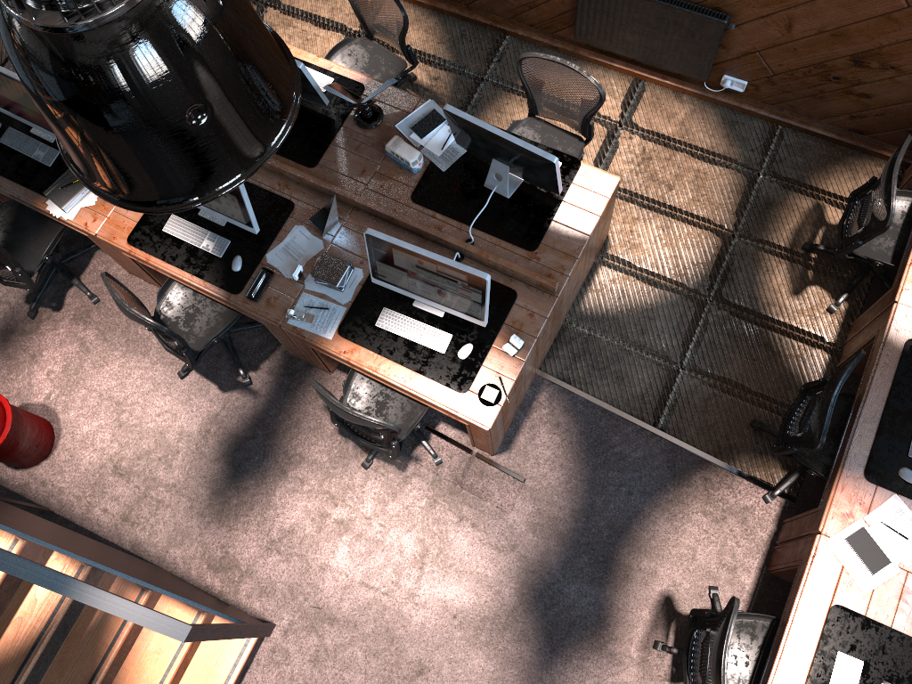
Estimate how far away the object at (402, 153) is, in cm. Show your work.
Edge pixels: (388, 142), (422, 167)
True size ≈ 26.3 cm
Size in the image = √((422 − 388)² + (167 − 142)²) = 42 px
Focal length ≈ 790 px
Depth = focal length × true size ÷ size in the image = 790 × 26.3 ÷ 42 = 494.7 cm
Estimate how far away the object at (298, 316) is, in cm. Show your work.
Edge pixels: (287, 312), (313, 319)
True size ≈ 15.7 cm
Size in the image = √((313 − 287)² + (319 − 312)²) = 27 px
Depth = focal length × true size ÷ size in the image = 790 × 15.7 ÷ 27 = 459.4 cm
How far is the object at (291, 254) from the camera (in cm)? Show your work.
Edge pixels: (313, 234), (278, 270)
True size ≈ 29.7 cm
Size in the image = √((313 − 278)² + (270 − 234)²) = 50 px
Depth = focal length × true size ÷ size in the image = 790 × 29.7 ÷ 50 = 469.3 cm
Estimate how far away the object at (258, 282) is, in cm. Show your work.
Edge pixels: (269, 269), (250, 300)
True size ≈ 21.3 cm
Size in the image = √((269 − 250)² + (300 − 269)²) = 36 px
Depth = focal length × true size ÷ size in the image = 790 × 21.3 ÷ 36 = 467.4 cm
